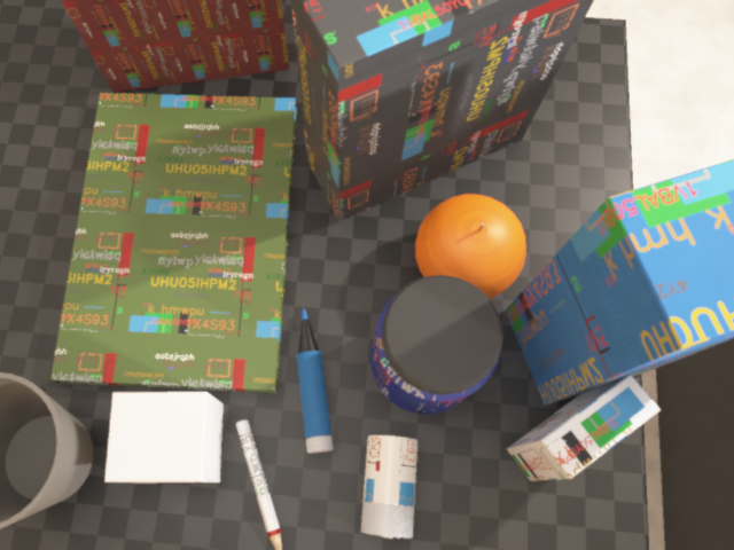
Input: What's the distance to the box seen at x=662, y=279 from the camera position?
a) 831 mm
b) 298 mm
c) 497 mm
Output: b
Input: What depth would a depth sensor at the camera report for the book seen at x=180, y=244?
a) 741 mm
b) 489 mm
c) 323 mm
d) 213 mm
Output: b
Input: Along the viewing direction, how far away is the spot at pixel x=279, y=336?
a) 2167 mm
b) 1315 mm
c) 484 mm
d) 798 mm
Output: c
